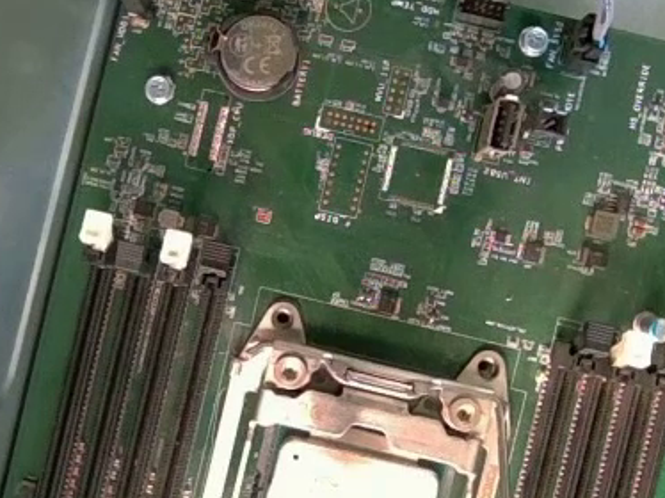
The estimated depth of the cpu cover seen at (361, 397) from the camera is 183 mm.
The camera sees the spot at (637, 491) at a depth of 189 mm.
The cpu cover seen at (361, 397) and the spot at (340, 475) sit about 20 mm from each other.
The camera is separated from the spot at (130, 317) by 181 mm.
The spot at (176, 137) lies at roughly 188 mm from the camera.
